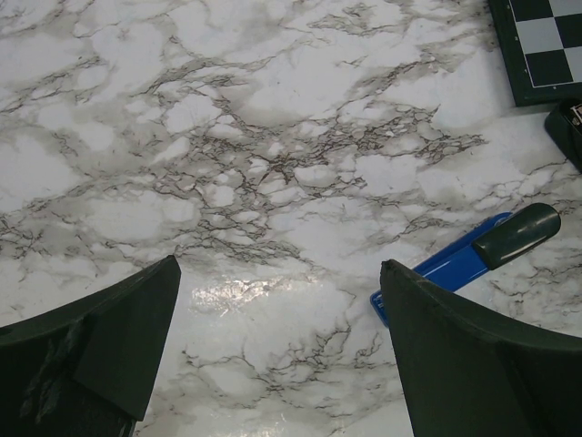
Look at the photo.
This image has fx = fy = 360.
Going by depth from the camera, is the spot at [492, 367] the nearer one relative to the spot at [244, 74]? Format: JSON

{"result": true}

Going by depth from the camera, is the spot at [554, 338] the nearer one relative to the spot at [420, 163]? Format: JSON

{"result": true}

Going by depth from the camera, is the spot at [326, 130] the nearer one relative to the spot at [422, 334]? Format: JSON

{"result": false}

Is it more than 0.2 m from the camera to the spot at [512, 55]? Format: JSON

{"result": true}

